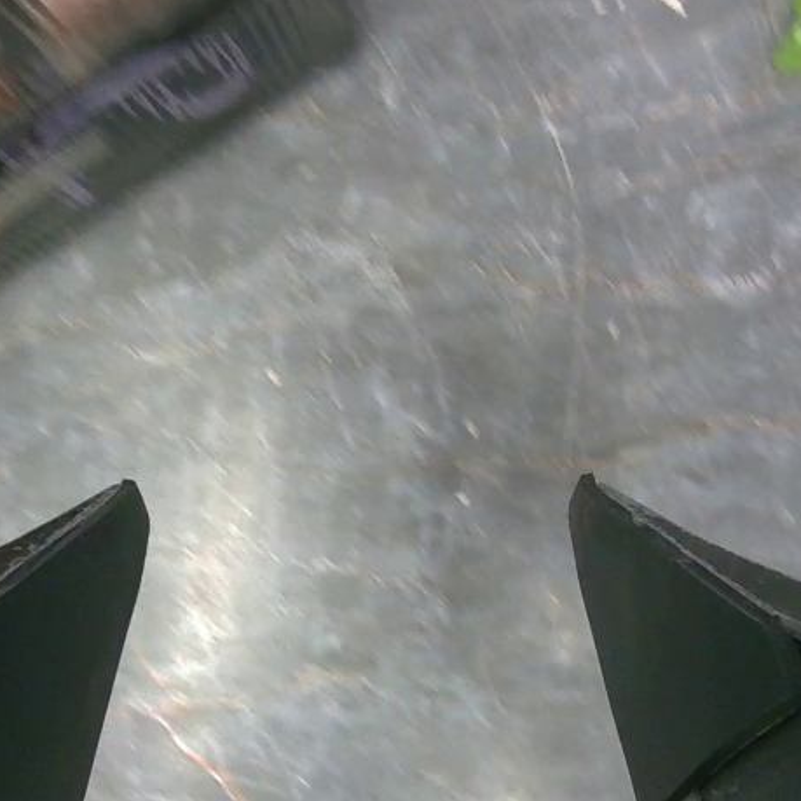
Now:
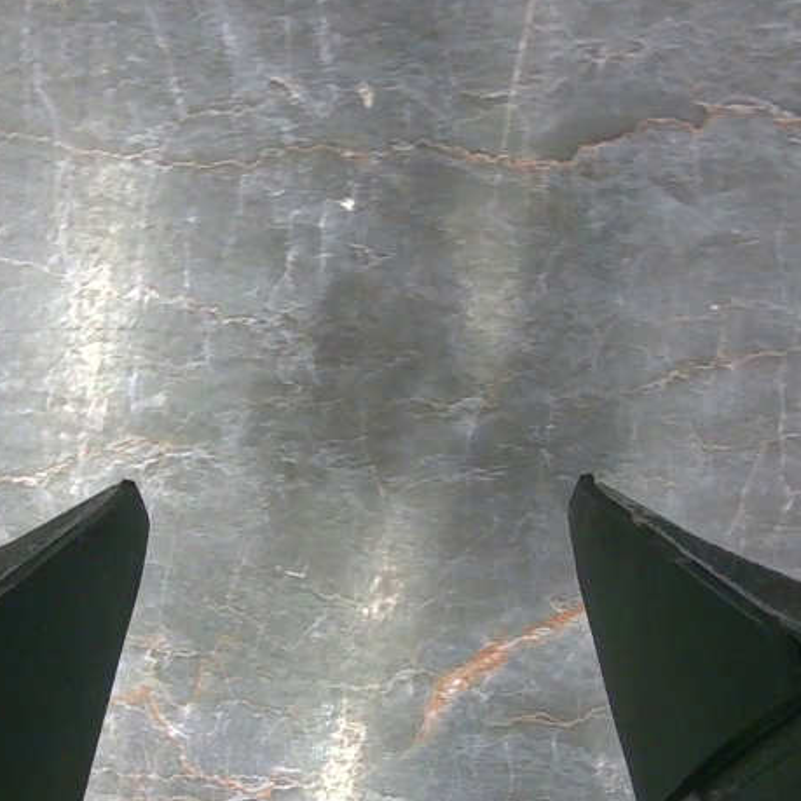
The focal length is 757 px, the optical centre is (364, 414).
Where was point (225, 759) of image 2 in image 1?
out of view
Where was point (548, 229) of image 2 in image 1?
hidden
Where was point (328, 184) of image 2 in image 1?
[449, 486]
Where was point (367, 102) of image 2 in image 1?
[472, 432]
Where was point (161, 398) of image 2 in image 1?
[335, 639]
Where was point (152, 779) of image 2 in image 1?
out of view
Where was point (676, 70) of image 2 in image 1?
[680, 400]
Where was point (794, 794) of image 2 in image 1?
on the gripper
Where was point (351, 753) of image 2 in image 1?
out of view
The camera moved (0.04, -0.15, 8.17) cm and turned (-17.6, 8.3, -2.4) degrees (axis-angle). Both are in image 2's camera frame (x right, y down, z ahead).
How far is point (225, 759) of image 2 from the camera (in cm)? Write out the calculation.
Match in image 1: out of view, so can't triangulate
Depth by eye ≈ 22.2 cm
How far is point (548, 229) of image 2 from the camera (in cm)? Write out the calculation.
Match in image 1: hidden, so can't triangulate
Depth by eye ≈ 17.8 cm
